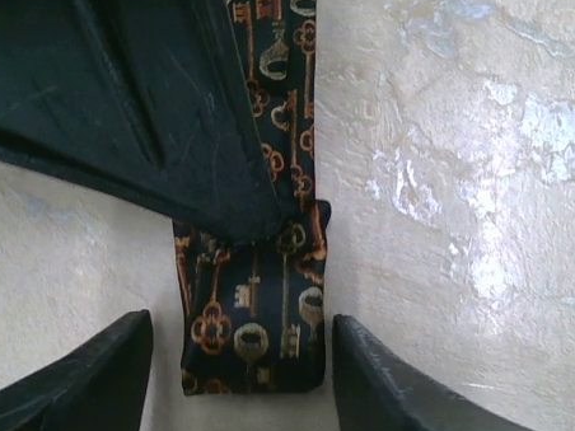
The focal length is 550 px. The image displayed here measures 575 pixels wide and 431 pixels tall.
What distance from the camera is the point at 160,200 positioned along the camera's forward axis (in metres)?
0.121

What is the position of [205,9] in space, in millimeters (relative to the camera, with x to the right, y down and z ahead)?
(-15, -37, 98)

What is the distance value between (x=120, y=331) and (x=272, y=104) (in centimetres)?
7.0

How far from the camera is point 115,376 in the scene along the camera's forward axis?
110 millimetres

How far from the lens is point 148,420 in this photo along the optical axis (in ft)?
0.496

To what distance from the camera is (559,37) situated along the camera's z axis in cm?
16.3

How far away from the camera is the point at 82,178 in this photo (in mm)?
113

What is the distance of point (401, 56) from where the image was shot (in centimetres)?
16.3

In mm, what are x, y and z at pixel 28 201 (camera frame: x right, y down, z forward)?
(-77, -4, 159)

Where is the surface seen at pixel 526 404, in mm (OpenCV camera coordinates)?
(65, 52, 151)

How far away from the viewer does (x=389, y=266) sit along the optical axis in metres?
0.156

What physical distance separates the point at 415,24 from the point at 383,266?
0.235ft

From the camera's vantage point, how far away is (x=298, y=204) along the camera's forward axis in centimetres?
14.3

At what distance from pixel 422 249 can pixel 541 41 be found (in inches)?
2.76

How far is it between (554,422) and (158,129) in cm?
13.0

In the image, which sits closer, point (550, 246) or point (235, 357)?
point (235, 357)

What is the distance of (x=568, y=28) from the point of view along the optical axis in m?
0.163

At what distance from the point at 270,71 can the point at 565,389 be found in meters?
0.118

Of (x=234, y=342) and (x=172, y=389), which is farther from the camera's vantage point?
(x=172, y=389)

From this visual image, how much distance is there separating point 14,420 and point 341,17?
136 mm

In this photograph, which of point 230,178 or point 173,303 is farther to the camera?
point 173,303
